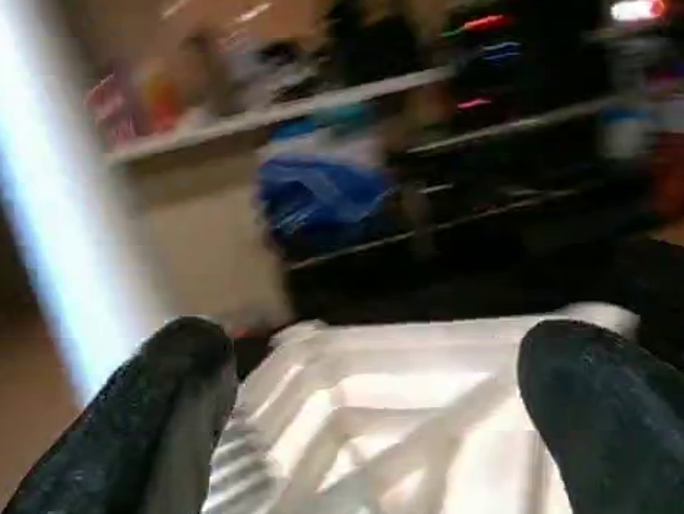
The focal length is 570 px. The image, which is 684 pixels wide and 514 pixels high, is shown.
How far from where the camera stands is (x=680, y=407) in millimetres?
72

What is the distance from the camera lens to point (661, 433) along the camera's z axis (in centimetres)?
7.0

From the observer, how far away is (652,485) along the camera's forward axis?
6.9 cm

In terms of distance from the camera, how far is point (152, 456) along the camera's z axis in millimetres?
60

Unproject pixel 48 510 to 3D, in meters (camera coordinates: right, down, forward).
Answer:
(-0.028, 0.024, 0.051)

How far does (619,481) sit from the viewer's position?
0.250ft

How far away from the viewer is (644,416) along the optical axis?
73mm

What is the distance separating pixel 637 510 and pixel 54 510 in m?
0.07

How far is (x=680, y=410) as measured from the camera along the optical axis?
2.82 inches

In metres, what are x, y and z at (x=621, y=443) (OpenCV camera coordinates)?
(0.037, 0.025, 0.076)

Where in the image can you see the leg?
(33, 176)

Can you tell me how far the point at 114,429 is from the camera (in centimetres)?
6.1
